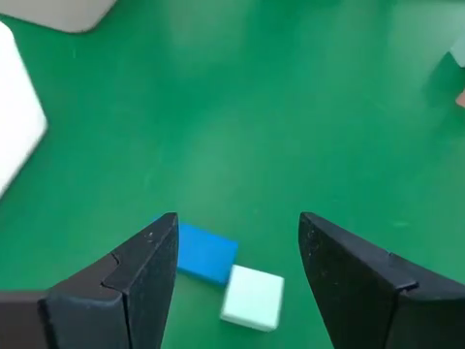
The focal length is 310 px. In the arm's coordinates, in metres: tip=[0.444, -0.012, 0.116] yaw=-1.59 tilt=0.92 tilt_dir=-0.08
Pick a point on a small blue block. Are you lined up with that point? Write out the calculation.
Small blue block: pixel (205, 258)
Spot straight below the gripper: (213, 299)
Offset right in the picture ≈ -0.006 m
Offset up in the picture ≈ 0.023 m
Picture right, in the arm's axes = (cos(yaw), sin(yaw)) = (cos(-1.59), sin(-1.59)) = (-0.019, -1.000)
Picture up, in the arm's axes = (-sin(yaw), cos(yaw)) = (1.000, -0.019)
Move = offset right · picture right + offset up · picture up = -0.006 · (-0.019, -1.000) + 0.023 · (1.000, -0.019) = (0.023, 0.006) m
Target = tip + move = (0.444, -0.012) + (0.023, 0.006) = (0.467, -0.006) m
Distance to move = √(0.023² + 0.006²) = 0.024 m
Lined up (within 0.02 m)? 0.024 ≥ 0.02, so no
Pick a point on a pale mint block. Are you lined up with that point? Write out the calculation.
Pale mint block: pixel (253, 297)
Spot straight below the gripper: (213, 299)
Offset right in the picture ≈ 0.020 m
Offset up in the picture ≈ -0.004 m
Picture right, in the arm's axes = (cos(yaw), sin(yaw)) = (cos(-1.59), sin(-1.59)) = (-0.019, -1.000)
Picture up, in the arm's axes = (-sin(yaw), cos(yaw)) = (1.000, -0.019)
Move = offset right · picture right + offset up · picture up = 0.020 · (-0.019, -1.000) + (-0.004) · (1.000, -0.019) = (-0.004, -0.020) m
Target = tip + move = (0.444, -0.012) + (-0.004, -0.020) = (0.440, -0.032) m
Distance to move = √((-0.004)² + (-0.020)²) = 0.02040 m
Lined up (within 0.02 m)? 0.02040 ≥ 0.02, so no
